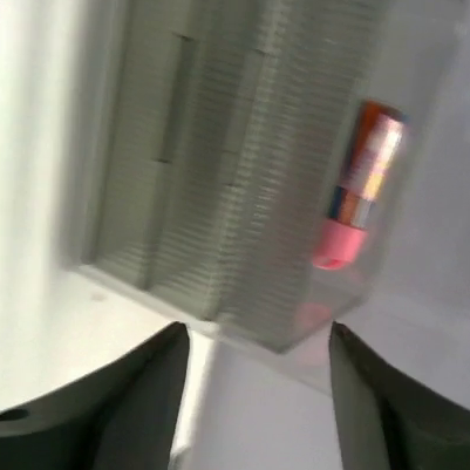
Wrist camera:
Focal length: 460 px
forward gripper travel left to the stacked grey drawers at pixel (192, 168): 5.0 inches.
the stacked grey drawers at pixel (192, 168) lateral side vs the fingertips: Left.
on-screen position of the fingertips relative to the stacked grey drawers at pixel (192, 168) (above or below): Below.
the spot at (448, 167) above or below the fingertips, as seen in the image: Above.
